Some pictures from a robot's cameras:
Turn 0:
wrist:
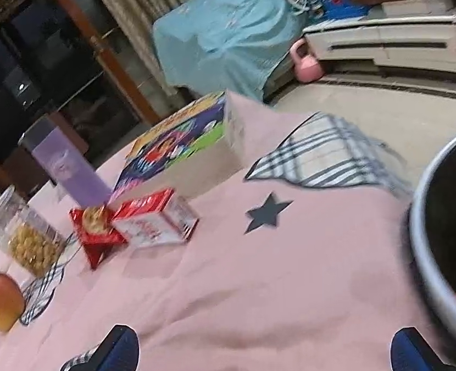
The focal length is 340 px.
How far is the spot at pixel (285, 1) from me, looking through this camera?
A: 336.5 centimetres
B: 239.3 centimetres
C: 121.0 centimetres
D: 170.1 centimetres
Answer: D
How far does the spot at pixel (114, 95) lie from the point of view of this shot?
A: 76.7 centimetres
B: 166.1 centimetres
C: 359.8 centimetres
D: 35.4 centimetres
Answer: C
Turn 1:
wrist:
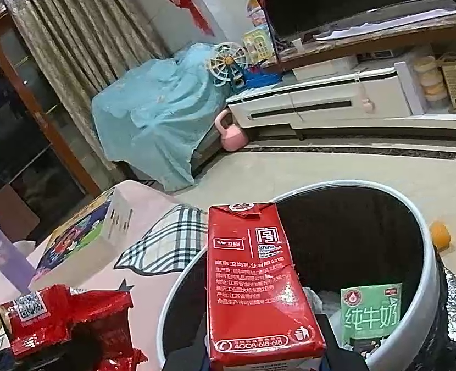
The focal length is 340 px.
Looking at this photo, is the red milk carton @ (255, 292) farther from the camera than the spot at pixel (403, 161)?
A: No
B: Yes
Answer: A
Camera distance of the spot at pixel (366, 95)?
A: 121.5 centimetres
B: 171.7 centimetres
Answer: A
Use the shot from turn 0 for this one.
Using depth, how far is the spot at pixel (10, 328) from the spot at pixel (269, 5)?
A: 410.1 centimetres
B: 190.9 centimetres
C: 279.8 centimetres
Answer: B
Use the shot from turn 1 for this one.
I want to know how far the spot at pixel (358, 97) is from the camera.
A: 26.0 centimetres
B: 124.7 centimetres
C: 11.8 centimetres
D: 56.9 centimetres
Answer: B
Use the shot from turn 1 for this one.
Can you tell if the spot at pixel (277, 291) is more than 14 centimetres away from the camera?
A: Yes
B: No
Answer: B
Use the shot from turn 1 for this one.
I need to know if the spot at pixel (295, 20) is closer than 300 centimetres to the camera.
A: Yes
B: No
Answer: A
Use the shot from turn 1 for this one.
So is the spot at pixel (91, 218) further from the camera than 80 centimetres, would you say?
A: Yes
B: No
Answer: B
